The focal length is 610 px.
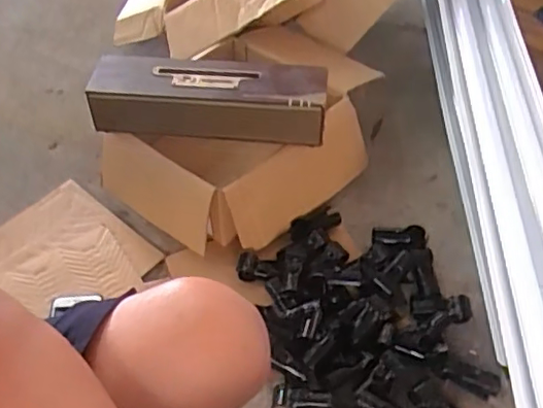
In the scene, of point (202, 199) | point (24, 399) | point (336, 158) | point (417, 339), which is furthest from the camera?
point (336, 158)

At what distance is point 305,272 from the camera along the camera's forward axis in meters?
0.934

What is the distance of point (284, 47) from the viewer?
122.7cm

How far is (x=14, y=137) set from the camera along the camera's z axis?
1.331 metres

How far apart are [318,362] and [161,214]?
1.220 ft

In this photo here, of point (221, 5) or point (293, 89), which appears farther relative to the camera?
point (221, 5)

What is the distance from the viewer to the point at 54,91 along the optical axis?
140.8 cm

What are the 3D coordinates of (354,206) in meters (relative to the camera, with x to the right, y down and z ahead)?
(0.143, 0.004, 1.067)

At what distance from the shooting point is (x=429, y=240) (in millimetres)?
998

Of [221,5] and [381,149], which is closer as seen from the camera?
[381,149]

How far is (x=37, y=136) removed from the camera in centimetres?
130.0

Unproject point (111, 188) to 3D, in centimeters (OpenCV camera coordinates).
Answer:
(-29.6, -2.9, 110.6)

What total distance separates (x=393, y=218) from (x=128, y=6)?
3.184 ft

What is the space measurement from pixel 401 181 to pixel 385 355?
35.7cm

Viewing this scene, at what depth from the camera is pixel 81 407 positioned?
0.371 meters

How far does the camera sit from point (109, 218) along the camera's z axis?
1065mm

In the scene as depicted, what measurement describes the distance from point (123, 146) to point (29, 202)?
0.244m

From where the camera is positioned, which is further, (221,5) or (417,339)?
(221,5)

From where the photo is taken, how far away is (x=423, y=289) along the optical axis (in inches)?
38.74

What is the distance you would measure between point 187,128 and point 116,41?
67.6 centimetres

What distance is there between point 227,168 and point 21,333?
68.5 cm

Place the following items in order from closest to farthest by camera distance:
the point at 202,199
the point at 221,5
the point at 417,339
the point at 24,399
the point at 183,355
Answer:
the point at 24,399 → the point at 183,355 → the point at 417,339 → the point at 202,199 → the point at 221,5

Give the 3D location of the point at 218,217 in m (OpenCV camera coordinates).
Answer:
(-0.084, 0.022, 0.965)
